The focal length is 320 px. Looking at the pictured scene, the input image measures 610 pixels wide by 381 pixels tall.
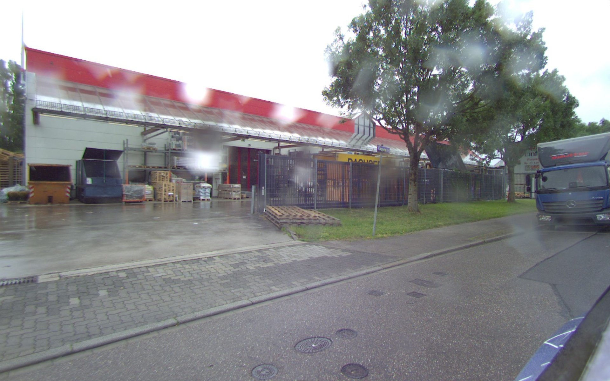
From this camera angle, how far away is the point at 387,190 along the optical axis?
19033mm

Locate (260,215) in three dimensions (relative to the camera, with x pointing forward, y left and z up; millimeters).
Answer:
(13227, 1717, -1141)

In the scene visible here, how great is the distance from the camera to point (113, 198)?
17985 mm

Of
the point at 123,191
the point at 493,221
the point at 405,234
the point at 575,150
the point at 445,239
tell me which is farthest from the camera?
the point at 123,191

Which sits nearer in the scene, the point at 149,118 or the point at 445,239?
the point at 445,239

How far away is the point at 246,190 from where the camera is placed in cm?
2989

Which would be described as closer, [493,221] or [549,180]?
[549,180]

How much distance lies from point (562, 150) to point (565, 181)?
133 cm

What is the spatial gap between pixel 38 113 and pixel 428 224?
18963 millimetres

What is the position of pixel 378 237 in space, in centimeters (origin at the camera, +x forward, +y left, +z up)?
(921, -227, -141)

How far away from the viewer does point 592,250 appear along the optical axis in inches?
300

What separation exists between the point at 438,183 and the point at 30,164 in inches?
973

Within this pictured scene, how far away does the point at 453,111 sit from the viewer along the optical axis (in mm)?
15062

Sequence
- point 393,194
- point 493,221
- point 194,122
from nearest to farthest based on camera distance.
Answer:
point 493,221 → point 393,194 → point 194,122

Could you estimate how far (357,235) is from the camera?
9171mm

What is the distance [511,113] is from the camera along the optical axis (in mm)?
13129

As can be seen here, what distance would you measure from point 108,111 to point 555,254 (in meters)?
25.0

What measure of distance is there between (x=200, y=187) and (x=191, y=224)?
501 inches

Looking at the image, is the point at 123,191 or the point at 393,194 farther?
the point at 393,194

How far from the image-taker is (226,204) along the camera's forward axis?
24.7 metres

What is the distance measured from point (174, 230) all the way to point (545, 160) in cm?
1410

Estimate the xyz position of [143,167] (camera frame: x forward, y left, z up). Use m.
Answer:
(22.10, 11.02, 1.30)

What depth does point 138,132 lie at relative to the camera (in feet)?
75.6
